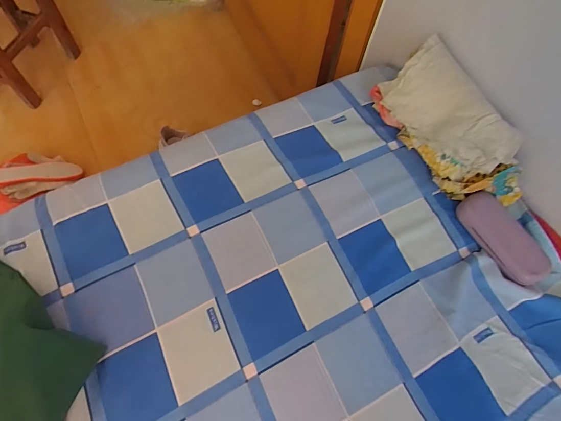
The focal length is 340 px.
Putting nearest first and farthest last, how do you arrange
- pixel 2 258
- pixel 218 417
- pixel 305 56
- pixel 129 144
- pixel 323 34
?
pixel 218 417 → pixel 2 258 → pixel 323 34 → pixel 305 56 → pixel 129 144

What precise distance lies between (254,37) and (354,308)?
1092 millimetres

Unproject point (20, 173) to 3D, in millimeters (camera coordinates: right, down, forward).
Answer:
(-762, -108, 1000)

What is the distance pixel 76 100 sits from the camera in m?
1.250

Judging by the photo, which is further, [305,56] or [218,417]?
[305,56]

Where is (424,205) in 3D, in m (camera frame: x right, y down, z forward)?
(0.241, -0.008, 0.571)

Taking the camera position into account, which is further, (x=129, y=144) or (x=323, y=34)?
(x=129, y=144)

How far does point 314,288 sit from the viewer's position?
518 mm

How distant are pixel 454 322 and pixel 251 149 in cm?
42.6

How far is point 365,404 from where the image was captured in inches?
18.01

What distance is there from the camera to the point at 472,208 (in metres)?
0.541

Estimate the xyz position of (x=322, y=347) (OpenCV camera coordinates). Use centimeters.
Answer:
(5.9, 19.4, 48.3)

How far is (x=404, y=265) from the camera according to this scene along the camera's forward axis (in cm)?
54.3

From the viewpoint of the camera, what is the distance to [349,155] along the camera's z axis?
618 mm

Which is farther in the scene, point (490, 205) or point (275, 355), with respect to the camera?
point (490, 205)

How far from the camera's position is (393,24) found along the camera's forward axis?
715 millimetres

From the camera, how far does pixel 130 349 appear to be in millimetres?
471

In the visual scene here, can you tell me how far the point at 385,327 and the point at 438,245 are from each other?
0.526ft

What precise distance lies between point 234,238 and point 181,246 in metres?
0.085

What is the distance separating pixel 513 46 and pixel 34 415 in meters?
0.921

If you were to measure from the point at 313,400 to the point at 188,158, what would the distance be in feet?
1.399

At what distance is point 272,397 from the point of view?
0.455 m

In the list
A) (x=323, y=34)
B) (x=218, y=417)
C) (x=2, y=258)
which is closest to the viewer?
(x=218, y=417)
